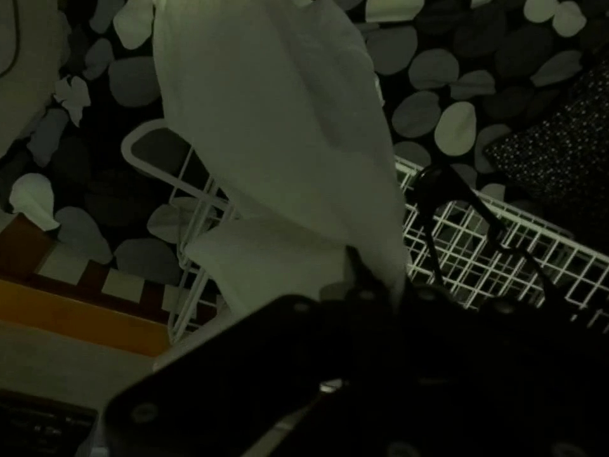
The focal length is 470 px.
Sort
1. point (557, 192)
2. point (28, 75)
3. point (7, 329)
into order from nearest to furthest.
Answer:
point (557, 192), point (28, 75), point (7, 329)

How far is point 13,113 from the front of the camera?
4.417ft

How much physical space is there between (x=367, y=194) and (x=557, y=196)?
0.720 m

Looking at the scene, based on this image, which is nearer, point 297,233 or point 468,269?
point 297,233

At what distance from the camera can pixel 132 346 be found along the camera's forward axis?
2.184 ft

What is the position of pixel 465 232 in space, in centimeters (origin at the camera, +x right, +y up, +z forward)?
(15.7, -0.4, 46.3)

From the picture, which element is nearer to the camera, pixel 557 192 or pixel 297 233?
pixel 297 233

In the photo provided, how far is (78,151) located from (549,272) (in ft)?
2.264

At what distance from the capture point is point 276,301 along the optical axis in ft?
0.403

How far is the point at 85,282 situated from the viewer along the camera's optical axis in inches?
26.97

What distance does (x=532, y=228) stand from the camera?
465 millimetres

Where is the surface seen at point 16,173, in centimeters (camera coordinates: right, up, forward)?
(-51.3, 9.8, 80.8)

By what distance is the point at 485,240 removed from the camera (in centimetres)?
46.1

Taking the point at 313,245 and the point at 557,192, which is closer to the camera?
the point at 313,245

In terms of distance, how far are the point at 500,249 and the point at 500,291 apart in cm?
5.9

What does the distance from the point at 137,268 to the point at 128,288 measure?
0.114 feet

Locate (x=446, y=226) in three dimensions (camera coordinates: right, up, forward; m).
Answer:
(0.139, 0.002, 0.465)

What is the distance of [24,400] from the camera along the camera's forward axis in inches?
70.17

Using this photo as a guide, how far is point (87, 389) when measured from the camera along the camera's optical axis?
1.866 m

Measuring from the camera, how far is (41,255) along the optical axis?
0.693m

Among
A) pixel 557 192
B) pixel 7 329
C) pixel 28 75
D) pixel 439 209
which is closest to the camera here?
pixel 439 209

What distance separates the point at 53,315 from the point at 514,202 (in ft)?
2.508
